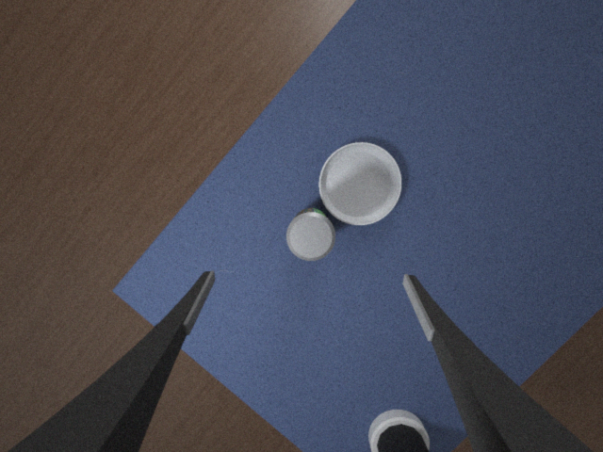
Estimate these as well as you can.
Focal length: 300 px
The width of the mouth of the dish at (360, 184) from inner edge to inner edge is 112mm.
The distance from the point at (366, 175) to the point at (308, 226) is 166mm.
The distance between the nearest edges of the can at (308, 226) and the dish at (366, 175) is 8mm.
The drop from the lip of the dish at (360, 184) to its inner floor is 15mm.
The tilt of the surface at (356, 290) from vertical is 90 degrees.
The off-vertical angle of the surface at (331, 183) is 89 degrees.
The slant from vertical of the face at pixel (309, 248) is 90 degrees.
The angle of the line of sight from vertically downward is 6 degrees.
